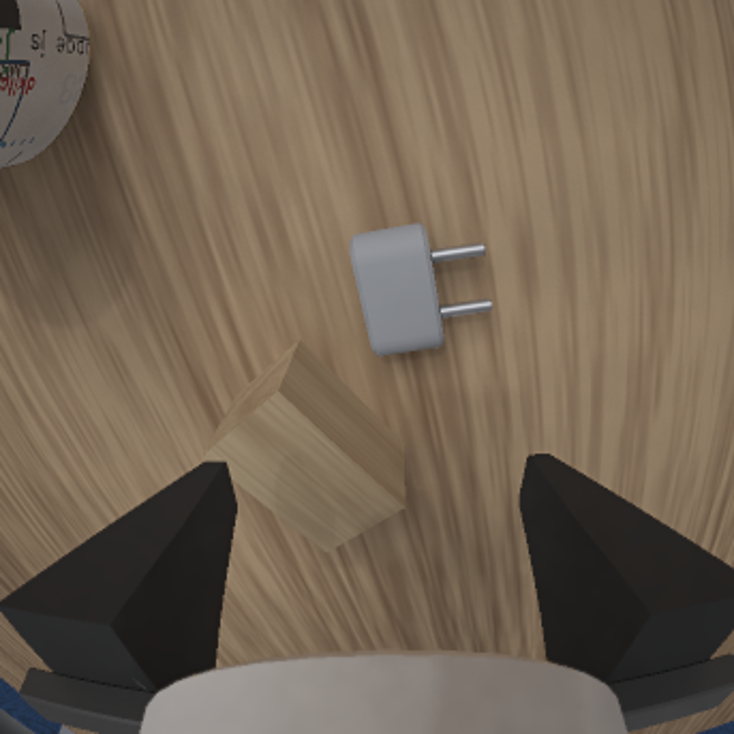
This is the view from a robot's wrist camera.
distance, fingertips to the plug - 2.6 in
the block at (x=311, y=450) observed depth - 6.1 in
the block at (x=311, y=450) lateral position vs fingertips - 0.8 in left
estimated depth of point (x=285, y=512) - 6.7 in
